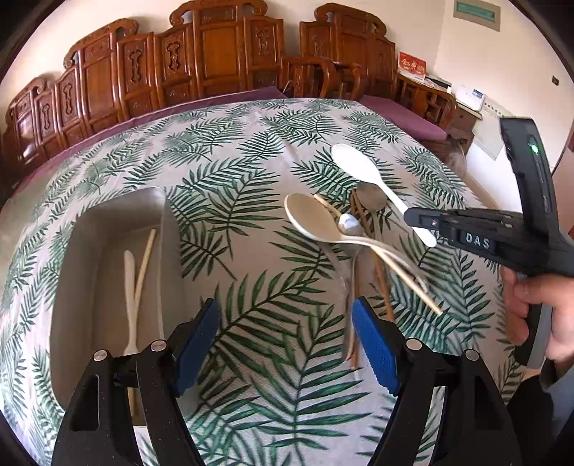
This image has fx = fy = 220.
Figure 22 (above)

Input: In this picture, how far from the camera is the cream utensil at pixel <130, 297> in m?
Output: approximately 0.17m
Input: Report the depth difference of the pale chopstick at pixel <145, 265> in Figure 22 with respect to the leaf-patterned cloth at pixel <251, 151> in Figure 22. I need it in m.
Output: approximately -0.14m
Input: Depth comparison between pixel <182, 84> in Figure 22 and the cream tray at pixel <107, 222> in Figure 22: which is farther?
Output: pixel <182, 84> in Figure 22
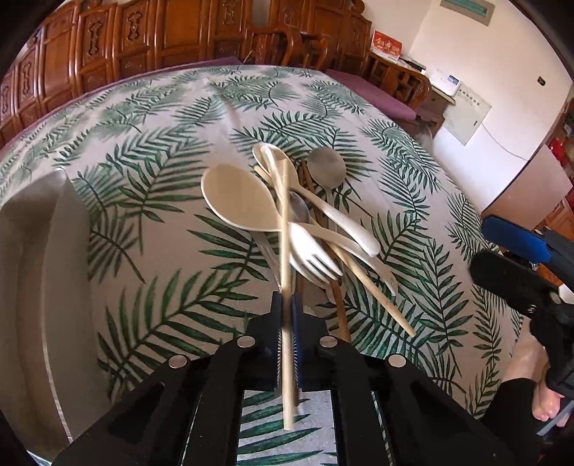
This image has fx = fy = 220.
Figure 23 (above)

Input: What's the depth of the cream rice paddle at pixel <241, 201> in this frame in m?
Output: approximately 0.15m
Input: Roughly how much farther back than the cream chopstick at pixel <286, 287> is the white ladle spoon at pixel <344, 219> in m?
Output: approximately 0.03m
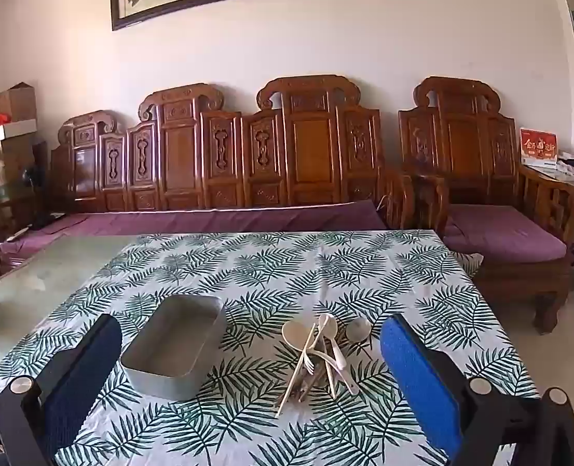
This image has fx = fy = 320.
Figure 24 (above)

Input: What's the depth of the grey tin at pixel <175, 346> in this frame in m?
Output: approximately 0.51m
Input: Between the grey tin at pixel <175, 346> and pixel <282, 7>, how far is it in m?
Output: approximately 1.61m
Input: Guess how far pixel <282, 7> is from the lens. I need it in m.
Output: approximately 1.35m
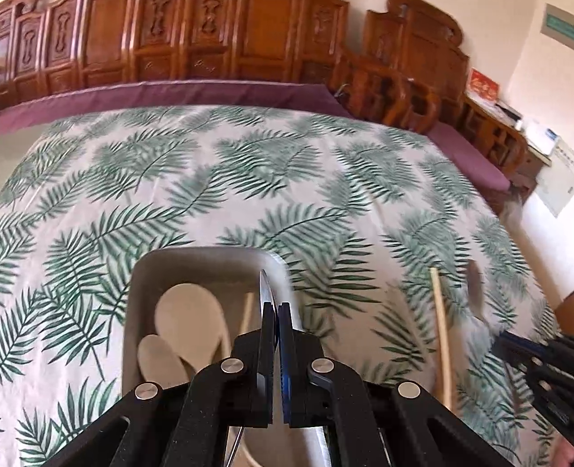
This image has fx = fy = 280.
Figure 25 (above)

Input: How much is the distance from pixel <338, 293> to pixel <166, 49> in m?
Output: approximately 1.15m
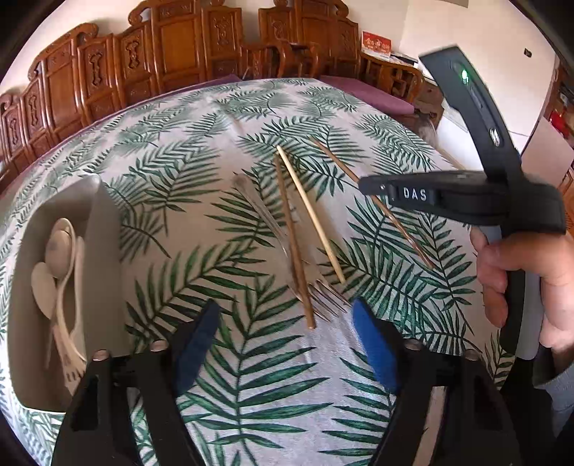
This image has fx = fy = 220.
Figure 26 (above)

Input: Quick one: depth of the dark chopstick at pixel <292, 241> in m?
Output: approximately 0.18m
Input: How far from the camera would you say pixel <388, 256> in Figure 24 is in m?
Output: approximately 0.78m
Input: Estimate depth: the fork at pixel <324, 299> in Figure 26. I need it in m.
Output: approximately 0.15m
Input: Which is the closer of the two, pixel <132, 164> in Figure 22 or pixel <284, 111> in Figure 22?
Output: pixel <132, 164> in Figure 22
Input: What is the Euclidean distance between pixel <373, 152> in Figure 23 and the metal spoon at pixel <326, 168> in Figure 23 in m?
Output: approximately 0.12m
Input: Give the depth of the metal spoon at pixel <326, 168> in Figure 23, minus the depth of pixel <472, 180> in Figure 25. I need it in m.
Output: -0.66m
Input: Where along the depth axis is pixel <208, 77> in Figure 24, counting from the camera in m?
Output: approximately 1.52m
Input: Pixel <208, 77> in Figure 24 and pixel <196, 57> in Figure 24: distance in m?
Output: approximately 0.14m
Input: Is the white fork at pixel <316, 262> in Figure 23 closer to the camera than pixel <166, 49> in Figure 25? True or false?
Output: true
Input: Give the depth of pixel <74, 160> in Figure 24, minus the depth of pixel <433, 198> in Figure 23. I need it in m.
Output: 1.45m
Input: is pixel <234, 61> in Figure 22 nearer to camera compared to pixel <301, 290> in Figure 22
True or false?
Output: false
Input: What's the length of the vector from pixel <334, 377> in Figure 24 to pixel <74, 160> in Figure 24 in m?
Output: approximately 2.04m
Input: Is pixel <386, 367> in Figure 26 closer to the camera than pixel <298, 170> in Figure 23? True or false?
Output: true
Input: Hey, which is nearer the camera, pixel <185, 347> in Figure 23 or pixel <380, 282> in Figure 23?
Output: pixel <185, 347> in Figure 23
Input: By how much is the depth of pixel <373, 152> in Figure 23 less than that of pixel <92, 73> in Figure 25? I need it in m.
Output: 0.54m
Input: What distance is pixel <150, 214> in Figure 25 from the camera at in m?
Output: approximately 0.29m
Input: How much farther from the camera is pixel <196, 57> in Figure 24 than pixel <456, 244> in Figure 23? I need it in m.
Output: 1.27m
